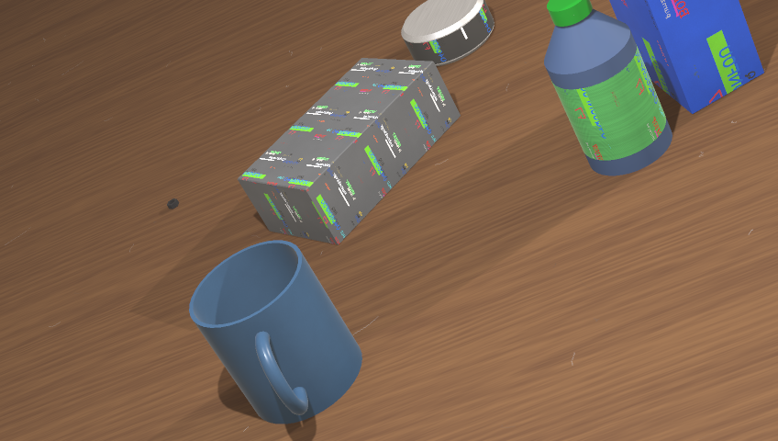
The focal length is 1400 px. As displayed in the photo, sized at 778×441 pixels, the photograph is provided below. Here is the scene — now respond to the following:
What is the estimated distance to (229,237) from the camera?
48.75 inches

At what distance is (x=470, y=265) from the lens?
1.04m

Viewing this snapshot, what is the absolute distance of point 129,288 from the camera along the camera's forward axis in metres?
1.25

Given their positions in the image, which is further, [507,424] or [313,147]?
[313,147]

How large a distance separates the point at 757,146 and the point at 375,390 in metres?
0.32

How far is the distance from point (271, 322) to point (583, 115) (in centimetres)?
27.8

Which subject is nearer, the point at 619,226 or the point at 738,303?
the point at 738,303

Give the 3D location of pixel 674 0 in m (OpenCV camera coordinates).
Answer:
(0.209, -0.160, 1.023)

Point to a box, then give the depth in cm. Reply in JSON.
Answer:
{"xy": [350, 149], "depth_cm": 114.3}

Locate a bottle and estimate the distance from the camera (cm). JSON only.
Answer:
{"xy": [605, 89], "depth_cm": 100.6}

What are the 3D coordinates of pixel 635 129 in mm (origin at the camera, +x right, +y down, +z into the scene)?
(181, -67, 1027)

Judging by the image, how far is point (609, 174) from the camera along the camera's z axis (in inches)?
41.50

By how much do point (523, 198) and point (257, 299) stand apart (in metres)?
0.22

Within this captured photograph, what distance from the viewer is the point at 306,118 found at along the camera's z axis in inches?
47.80

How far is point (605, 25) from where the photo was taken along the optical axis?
1003 mm

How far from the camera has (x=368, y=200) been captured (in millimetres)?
1164

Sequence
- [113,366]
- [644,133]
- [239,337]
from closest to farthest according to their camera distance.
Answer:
[239,337]
[644,133]
[113,366]

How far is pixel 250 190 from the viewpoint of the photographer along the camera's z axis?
1184 mm

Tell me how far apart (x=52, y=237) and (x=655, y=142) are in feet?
2.12
